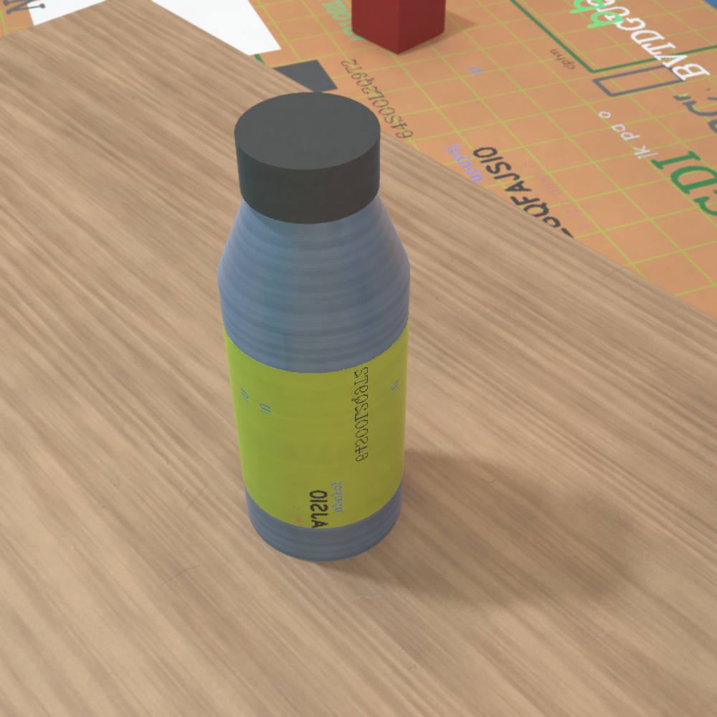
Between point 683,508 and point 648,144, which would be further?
point 648,144

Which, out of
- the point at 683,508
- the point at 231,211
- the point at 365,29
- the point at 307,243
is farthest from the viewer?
the point at 365,29

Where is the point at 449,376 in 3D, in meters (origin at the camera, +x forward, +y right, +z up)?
(0.330, 0.029, -0.006)

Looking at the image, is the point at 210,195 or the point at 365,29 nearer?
the point at 210,195

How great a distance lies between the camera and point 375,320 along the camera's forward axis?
8.86 inches

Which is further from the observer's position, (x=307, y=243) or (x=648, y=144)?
(x=648, y=144)

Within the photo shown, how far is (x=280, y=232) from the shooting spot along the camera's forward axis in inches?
8.41

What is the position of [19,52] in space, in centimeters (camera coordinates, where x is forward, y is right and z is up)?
(48.9, -16.1, 14.5)

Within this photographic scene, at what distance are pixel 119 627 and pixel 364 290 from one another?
0.371 ft

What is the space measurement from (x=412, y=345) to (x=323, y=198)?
14.0 cm

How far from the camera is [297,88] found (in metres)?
0.46

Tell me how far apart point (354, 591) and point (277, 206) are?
113 millimetres

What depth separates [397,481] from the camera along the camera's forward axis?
10.84 inches

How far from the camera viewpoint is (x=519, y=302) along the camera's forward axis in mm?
356

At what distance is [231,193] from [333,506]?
0.591 feet

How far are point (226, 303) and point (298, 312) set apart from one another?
20 mm

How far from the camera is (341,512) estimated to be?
0.26 meters

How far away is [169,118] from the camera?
44.5 centimetres

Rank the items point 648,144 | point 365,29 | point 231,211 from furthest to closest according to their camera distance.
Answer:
point 365,29 → point 648,144 → point 231,211

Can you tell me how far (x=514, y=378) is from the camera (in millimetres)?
329

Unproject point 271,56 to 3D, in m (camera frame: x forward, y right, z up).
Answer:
(0.487, -0.041, 0.143)

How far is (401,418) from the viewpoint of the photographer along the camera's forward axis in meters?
0.26
